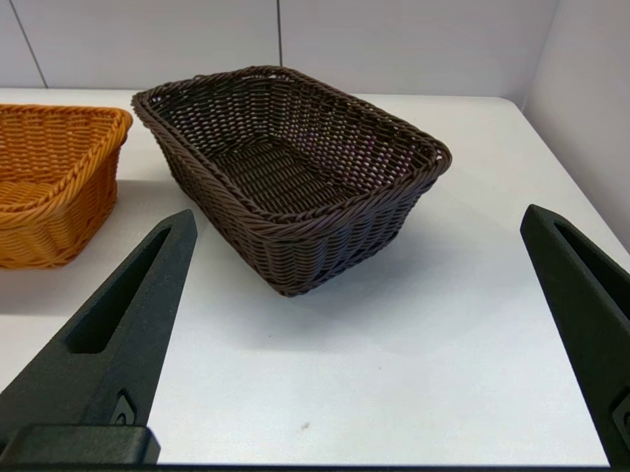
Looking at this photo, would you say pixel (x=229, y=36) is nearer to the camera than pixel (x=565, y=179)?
No.

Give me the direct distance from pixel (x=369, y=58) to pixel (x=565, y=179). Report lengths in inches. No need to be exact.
Around 13 in, point to point.

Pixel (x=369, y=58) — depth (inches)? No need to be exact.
Approximately 26 in.

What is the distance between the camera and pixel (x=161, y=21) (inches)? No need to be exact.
Estimated at 25 in.

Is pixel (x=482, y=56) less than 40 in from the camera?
Yes.

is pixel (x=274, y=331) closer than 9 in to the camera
No.

